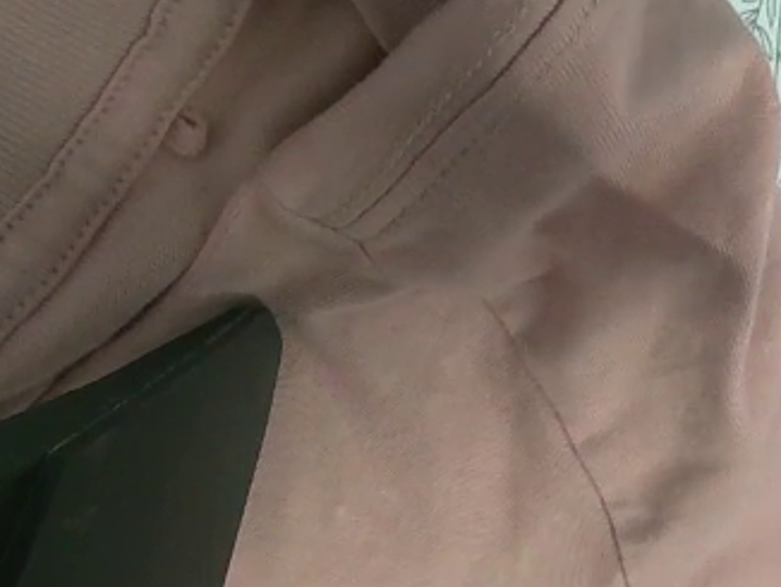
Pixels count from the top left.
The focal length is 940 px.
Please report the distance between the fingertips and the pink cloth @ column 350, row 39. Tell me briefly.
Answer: The fingertips are 5.3 cm from the pink cloth.
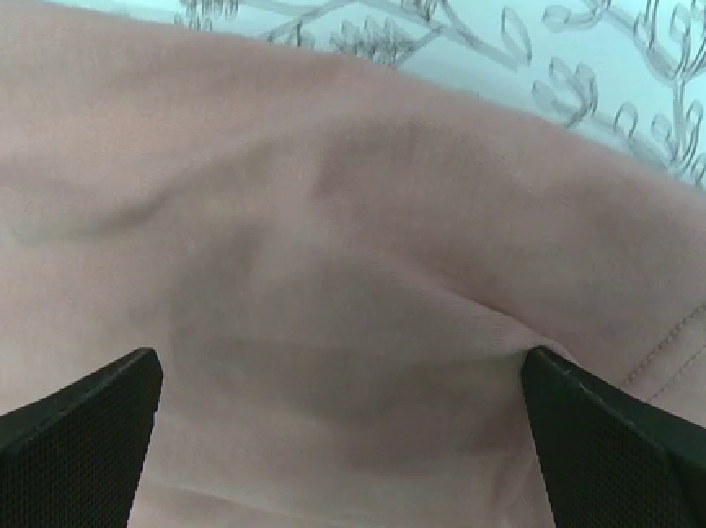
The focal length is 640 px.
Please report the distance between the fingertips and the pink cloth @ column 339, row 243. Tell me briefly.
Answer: The fingertips are 2.7 cm from the pink cloth.
